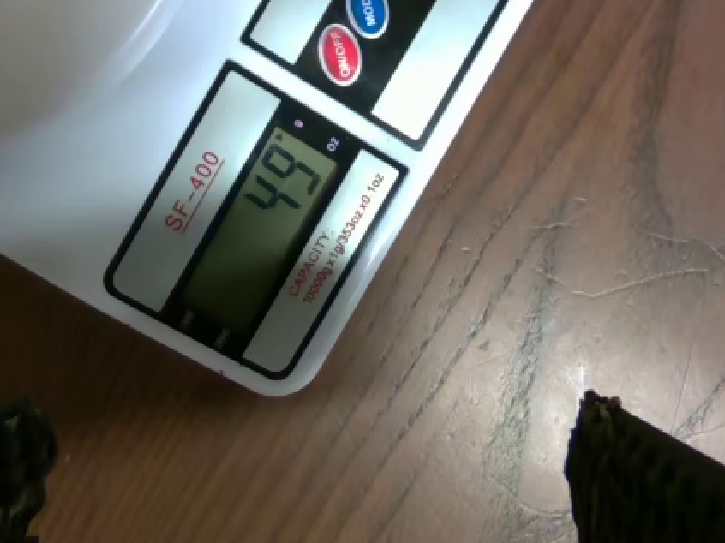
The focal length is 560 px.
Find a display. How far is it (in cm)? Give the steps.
Pixel: (230, 290)
Endpoints: (213, 320), (309, 147)
Size in pixels = √((309 - 213)² + (320 - 147)²) = 198 px
True size ≈ 5.3 cm
Distance = focal length × true size / size in pixels = 560 × 5.3 / 198 = 15.0 cm
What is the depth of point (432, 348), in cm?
16.8
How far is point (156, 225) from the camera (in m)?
0.14
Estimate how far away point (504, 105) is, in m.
0.17
